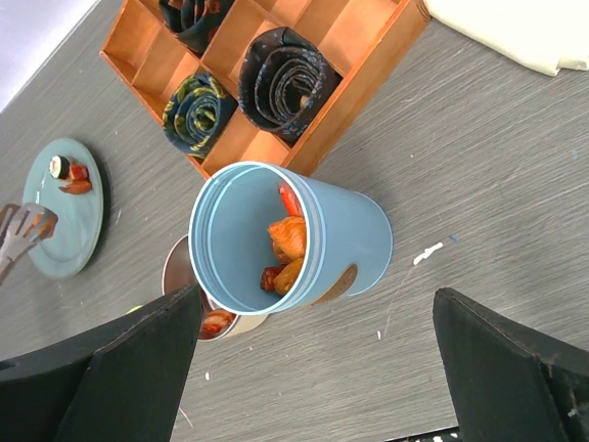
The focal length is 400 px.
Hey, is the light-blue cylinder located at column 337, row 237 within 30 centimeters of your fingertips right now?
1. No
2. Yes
2
